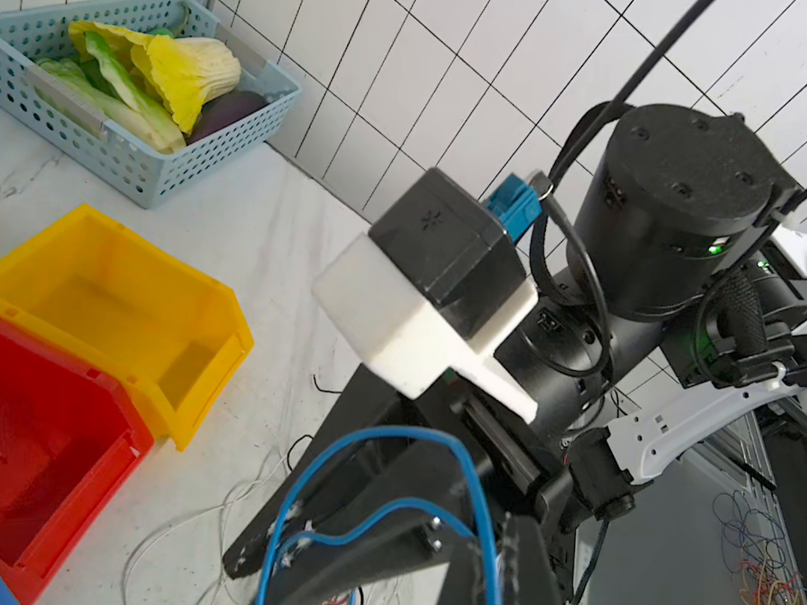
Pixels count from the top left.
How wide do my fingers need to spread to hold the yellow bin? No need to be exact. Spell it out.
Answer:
Eleven centimetres
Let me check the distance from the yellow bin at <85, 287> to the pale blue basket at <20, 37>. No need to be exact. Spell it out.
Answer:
Twenty-seven centimetres
